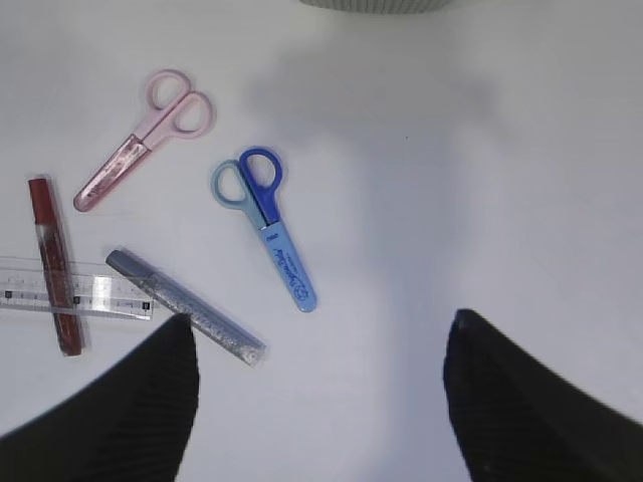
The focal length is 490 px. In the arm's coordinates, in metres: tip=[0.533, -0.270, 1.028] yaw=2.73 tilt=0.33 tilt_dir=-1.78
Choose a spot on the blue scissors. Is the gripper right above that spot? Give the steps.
Blue scissors: pixel (268, 222)
Going straight down, the gripper lands at: (335, 224)
Offset right in the picture: about -0.048 m
Offset up in the picture: about 0.002 m
Picture right, in the arm's axes = (cos(yaw), sin(yaw)) = (cos(2.73), sin(2.73)) = (-0.916, 0.400)
Picture up, in the arm's axes = (-sin(yaw), cos(yaw)) = (-0.400, -0.916)
Move = offset right * picture right + offset up * picture up = -0.048 * (-0.916, 0.400) + 0.002 * (-0.400, -0.916) = (0.043, -0.021) m
Goal = tip + move = (0.533, -0.270) + (0.043, -0.021) = (0.576, -0.291) m
Length of the move = sqrt(0.043^2 + (-0.021)^2) = 0.048 m
Lined up (within 0.02 m)? 0.048 >= 0.02, so no
